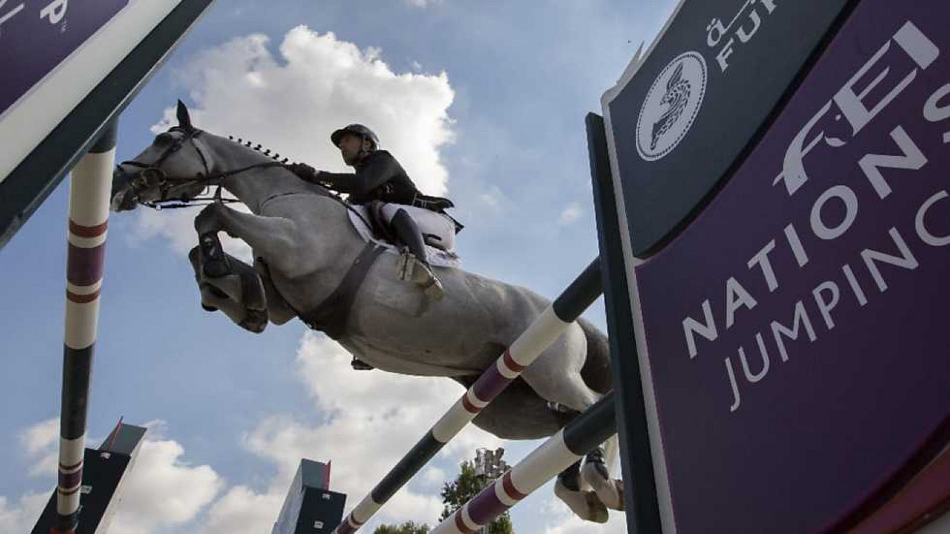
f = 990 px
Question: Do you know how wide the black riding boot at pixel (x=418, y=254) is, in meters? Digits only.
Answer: 0.11

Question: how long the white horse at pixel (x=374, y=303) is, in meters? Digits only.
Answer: 2.21

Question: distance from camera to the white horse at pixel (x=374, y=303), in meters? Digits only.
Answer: 3.81

